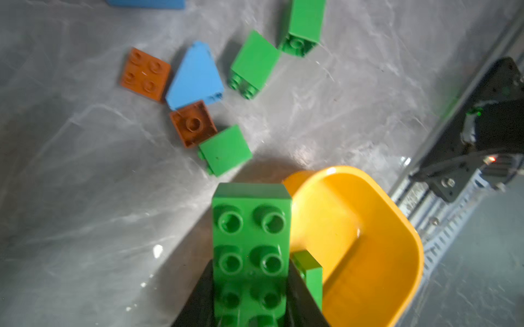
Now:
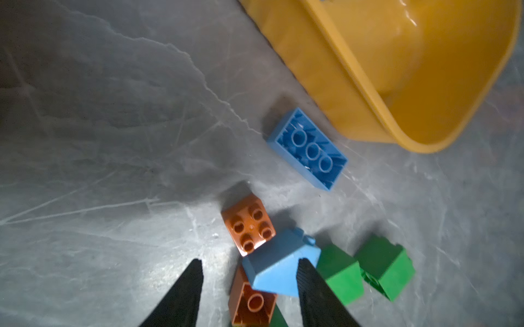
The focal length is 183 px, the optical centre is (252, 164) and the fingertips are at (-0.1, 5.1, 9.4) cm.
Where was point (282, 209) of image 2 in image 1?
[176, 51]
